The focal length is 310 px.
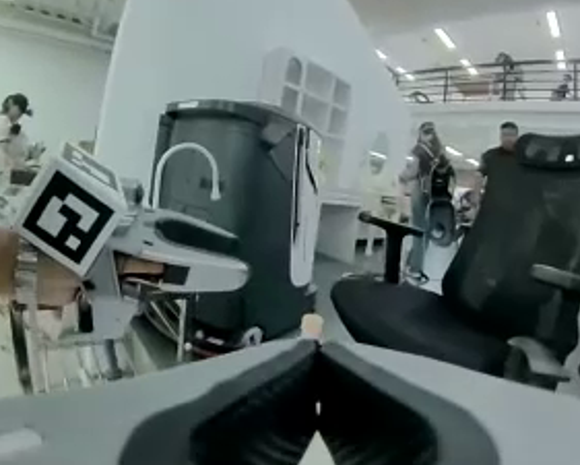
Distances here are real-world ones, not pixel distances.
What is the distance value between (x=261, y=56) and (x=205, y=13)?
0.61m

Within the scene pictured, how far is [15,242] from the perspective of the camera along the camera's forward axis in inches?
8.35

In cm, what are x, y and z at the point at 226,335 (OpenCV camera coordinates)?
(-27.7, 45.0, 134.4)

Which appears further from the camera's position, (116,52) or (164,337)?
(164,337)

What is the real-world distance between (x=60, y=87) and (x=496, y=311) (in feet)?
16.91

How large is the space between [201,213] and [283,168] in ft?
1.29

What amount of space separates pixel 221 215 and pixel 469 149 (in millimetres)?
5544

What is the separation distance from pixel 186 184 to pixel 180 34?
0.74m

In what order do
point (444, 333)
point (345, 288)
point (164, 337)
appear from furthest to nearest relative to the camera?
point (164, 337) → point (345, 288) → point (444, 333)

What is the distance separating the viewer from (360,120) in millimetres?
3433

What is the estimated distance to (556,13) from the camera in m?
4.03

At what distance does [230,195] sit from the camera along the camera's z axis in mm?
1228

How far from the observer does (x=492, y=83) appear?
4831mm

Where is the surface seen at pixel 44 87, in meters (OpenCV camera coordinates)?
(-3.383, -1.857, 3.399)

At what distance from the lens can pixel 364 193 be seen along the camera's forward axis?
3353 mm

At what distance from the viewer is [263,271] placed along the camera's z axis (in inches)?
53.71

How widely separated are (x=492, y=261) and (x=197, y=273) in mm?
1036

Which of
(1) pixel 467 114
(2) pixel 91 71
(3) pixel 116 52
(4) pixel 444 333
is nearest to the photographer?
(4) pixel 444 333

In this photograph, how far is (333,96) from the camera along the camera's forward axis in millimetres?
2935

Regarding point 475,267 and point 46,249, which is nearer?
point 46,249

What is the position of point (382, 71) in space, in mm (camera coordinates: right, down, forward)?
(1188, -2049, 3585)

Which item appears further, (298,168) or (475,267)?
(298,168)

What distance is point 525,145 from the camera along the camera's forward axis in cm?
99.3
